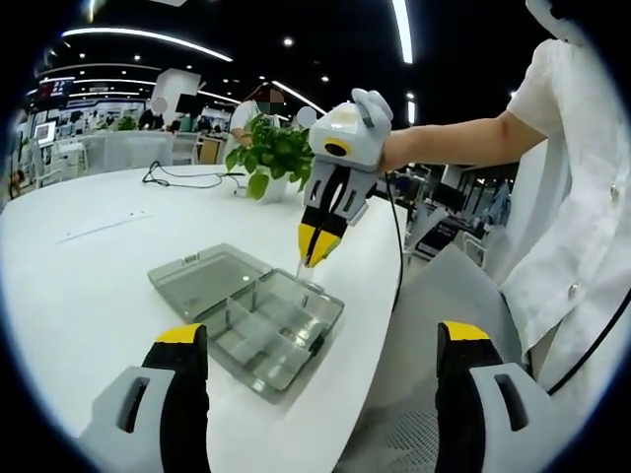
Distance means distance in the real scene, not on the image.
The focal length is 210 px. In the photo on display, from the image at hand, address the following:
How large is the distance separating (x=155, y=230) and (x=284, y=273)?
0.32 meters

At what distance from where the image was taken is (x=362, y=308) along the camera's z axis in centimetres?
34.1

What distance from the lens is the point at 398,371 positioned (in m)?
0.22

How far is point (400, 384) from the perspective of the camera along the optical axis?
19.6cm

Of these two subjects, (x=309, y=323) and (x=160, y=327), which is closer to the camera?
(x=160, y=327)

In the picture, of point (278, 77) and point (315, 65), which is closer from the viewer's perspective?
point (315, 65)

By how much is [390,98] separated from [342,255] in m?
4.71

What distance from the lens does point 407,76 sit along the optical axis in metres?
2.76

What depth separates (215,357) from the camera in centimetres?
17.9

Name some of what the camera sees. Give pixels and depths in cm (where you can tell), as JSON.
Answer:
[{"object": "potted plant", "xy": [270, 159], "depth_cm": 62.8}, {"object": "box", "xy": [245, 309]}]

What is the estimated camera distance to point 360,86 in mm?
3660

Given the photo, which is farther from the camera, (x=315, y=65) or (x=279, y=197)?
(x=315, y=65)

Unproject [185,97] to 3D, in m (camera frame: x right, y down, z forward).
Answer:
(-2.274, -2.352, 2.375)

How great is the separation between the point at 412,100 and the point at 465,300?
4724 millimetres

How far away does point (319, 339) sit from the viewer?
208 millimetres

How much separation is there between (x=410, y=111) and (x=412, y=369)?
5.14 m

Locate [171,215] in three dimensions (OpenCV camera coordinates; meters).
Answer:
(-0.377, -0.051, 0.427)

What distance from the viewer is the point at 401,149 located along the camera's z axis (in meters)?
0.24
